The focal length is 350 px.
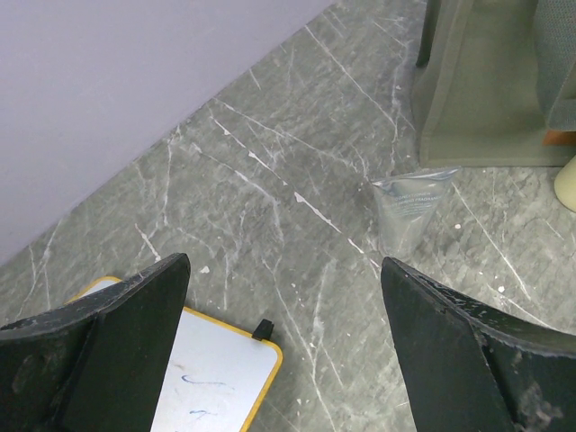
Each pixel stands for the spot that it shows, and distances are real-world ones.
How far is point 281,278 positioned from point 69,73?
0.41 meters

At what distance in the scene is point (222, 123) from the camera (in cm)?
63.8

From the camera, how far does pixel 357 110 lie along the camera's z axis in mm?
594

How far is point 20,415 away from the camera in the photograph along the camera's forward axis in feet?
0.20

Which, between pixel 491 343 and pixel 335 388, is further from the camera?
pixel 335 388

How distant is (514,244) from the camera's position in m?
0.46

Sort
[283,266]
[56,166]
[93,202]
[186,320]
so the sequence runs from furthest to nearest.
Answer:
[93,202] → [56,166] → [283,266] → [186,320]

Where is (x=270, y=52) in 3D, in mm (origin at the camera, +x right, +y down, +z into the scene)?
(-33, -328, 694)

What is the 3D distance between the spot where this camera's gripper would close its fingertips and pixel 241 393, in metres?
0.29

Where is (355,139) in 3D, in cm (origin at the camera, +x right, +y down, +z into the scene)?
(11.1, -12.9, 57.1)

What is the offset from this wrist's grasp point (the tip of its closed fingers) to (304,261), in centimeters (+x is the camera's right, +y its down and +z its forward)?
(2.3, 4.2, 35.1)

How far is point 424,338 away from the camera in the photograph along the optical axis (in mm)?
101

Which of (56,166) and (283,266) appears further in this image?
(56,166)

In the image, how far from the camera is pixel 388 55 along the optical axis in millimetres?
634

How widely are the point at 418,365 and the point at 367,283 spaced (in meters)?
0.37

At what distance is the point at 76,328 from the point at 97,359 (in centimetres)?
1.2

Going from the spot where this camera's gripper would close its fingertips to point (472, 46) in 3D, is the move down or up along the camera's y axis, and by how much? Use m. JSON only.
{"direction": "up", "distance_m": 0.187}

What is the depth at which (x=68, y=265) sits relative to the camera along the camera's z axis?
1.878ft

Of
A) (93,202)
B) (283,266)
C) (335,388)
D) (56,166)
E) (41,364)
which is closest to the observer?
(41,364)

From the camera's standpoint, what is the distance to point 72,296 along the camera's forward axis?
0.55m

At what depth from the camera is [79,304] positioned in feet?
0.30

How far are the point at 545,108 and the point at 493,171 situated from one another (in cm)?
16.8

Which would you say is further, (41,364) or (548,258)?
(548,258)

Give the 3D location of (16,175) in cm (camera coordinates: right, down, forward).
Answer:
(-41.0, -6.6, 52.7)

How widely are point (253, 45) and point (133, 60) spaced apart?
0.23 meters

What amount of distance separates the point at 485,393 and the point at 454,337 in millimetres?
15

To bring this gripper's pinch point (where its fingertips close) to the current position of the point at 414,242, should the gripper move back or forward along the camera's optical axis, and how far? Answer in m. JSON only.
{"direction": "forward", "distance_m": 0.273}
